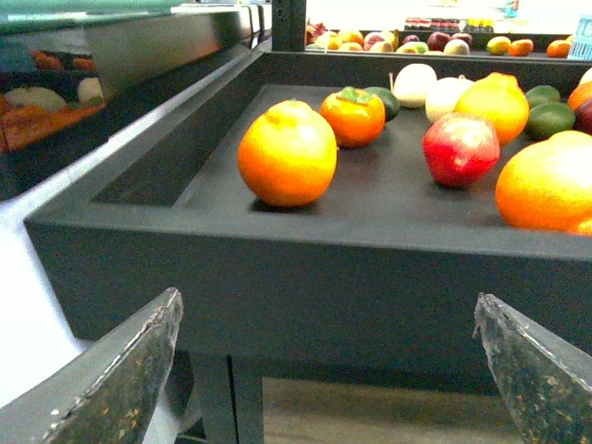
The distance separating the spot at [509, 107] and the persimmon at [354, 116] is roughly 0.19 m.
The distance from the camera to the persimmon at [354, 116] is 0.45 m.
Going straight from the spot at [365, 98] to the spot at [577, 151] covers 0.26 m.
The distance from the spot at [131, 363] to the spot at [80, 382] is 0.01 m.
